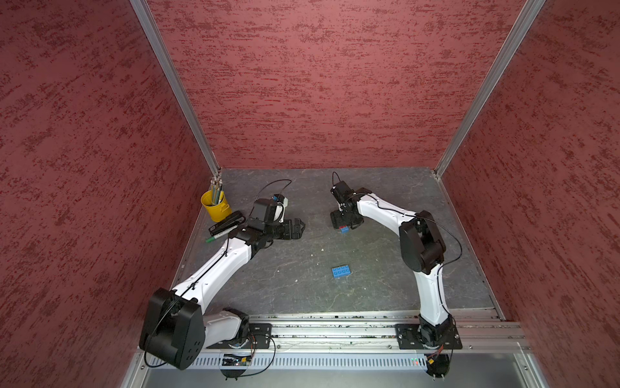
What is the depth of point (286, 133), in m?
1.085
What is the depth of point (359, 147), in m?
1.145
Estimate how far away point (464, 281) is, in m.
0.880
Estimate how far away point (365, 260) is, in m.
0.927
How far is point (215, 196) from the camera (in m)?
0.966
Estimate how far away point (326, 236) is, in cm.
99.2
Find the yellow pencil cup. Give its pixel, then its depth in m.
(218, 212), 0.982 m
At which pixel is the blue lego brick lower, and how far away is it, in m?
(343, 270), 0.881 m
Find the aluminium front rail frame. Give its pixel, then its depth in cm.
(308, 350), 73.6 cm
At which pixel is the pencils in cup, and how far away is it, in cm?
(217, 192), 95.5 cm
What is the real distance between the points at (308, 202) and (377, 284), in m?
0.461
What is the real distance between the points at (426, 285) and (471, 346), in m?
0.349
